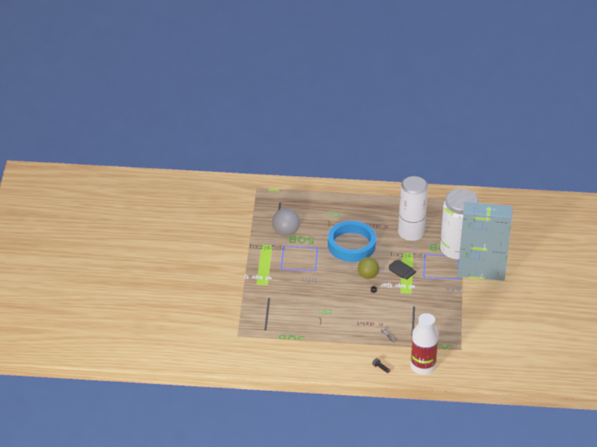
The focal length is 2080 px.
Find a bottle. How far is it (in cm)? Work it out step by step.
Position in the image: (424, 346)
Edge pixels: (411, 343), (437, 345)
Span in the image = √((437 − 411)² + (345 − 343)²) = 26 px
True span ≈ 4.8 cm
Depth = focal length × true span ÷ span in the image = 2080 × 4.8 ÷ 26 = 384.0 cm
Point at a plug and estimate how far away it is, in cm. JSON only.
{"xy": [401, 269], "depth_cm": 411.6}
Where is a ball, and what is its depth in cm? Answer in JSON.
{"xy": [368, 267], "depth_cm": 407.9}
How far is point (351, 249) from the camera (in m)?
4.135
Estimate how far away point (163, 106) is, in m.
5.886
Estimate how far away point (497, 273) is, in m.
4.097
